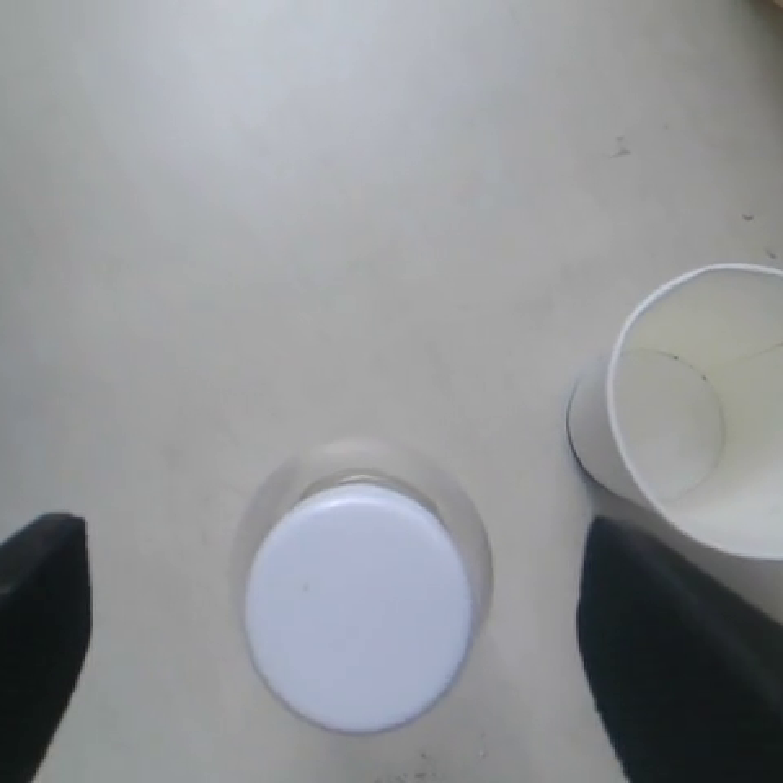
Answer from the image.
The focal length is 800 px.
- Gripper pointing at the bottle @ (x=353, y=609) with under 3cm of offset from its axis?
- yes
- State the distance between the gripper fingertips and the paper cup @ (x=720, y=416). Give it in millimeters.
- 213mm
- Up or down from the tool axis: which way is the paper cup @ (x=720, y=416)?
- down
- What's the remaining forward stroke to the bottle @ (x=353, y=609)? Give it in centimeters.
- 0.9cm
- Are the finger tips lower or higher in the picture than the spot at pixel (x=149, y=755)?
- higher
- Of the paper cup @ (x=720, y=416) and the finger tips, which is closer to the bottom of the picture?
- the finger tips
